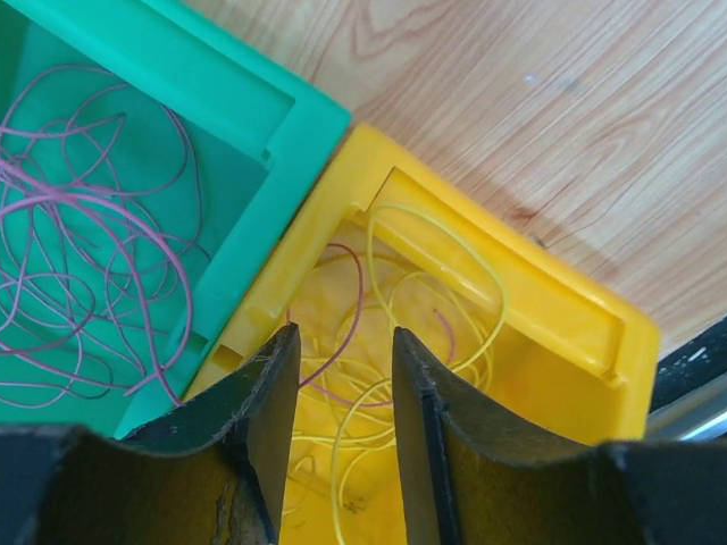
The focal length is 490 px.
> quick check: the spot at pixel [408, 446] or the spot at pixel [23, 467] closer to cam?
the spot at pixel [23, 467]
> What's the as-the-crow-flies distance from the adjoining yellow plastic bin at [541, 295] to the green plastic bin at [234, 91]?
10.8 centimetres
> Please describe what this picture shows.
The picture shows a dark two-fingered gripper above adjoining green and yellow plastic bins that hold tangled pink and yellow strands, all on a surface with a light wood grain.
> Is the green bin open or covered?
The green bin is open, and its contents are visible from above.
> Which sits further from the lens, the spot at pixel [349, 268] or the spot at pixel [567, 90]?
the spot at pixel [349, 268]
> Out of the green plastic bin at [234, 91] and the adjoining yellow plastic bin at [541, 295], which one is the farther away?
the adjoining yellow plastic bin
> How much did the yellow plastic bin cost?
The price of the yellow bin cannot be determined from the photo.
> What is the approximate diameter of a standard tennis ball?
A standard tennis ball is approximately 6.7 centimetres in diameter.
